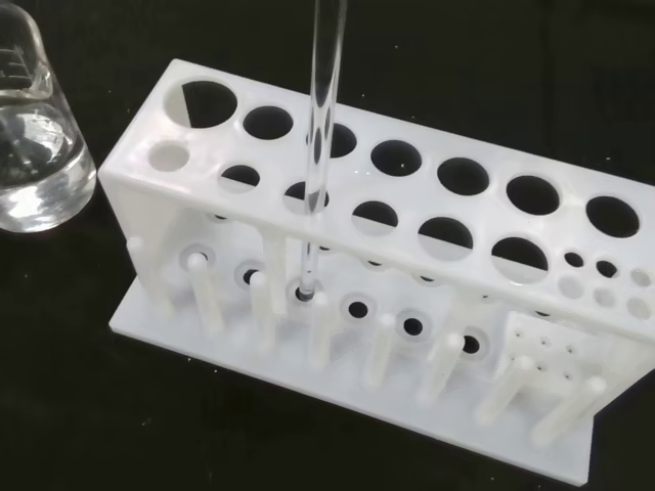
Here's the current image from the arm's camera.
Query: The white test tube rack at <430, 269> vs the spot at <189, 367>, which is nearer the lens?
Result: Looks like the white test tube rack at <430, 269>.
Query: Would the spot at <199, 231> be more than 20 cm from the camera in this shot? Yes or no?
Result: Yes
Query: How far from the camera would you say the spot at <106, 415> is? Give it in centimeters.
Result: The camera is 28.5 cm from the spot at <106, 415>.
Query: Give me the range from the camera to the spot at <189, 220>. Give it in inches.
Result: Approximately 13.0 in.
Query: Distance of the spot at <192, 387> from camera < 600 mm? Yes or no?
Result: Yes
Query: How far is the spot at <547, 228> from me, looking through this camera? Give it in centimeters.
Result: 24.3 cm.
